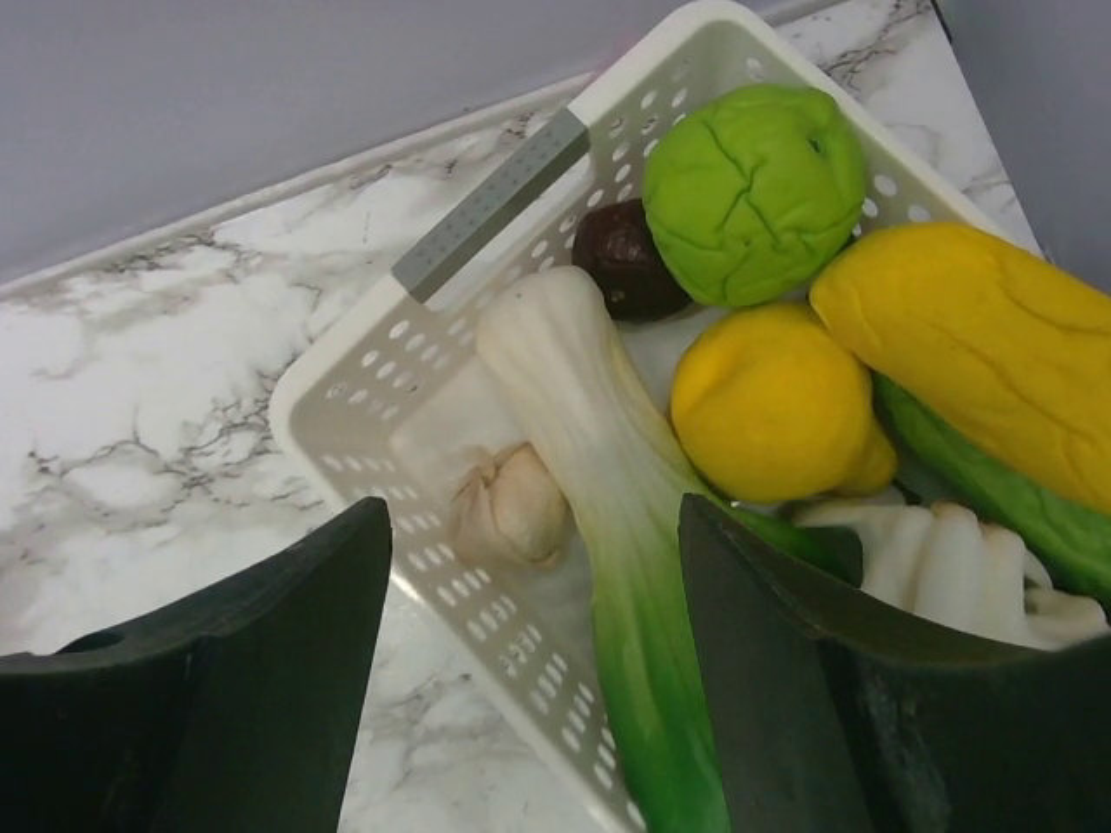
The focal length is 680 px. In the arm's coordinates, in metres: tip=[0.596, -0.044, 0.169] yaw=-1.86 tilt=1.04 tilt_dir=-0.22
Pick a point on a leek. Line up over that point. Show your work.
Leek: at (591, 452)
Going straight down, the gripper lands at: (572, 520)
Error right in the picture ~ 0.008 m
Error up in the picture ~ 0.023 m
Picture right, in the arm's axes = (cos(yaw), sin(yaw)) = (cos(-1.86), sin(-1.86)) = (-0.285, -0.958)
Picture up, in the arm's axes = (-sin(yaw), cos(yaw)) = (0.958, -0.285)
Move = error right * picture right + error up * picture up = 0.008 * (-0.285, -0.958) + 0.023 * (0.958, -0.285) = (0.020, -0.014) m
Target = tip + move = (0.596, -0.044) + (0.020, -0.014) = (0.616, -0.058) m
Length of the move = sqrt(0.020**2 + (-0.014)**2) = 0.024 m
Lined up to begin with (within 0.02 m)? 0.024 >= 0.02, so no
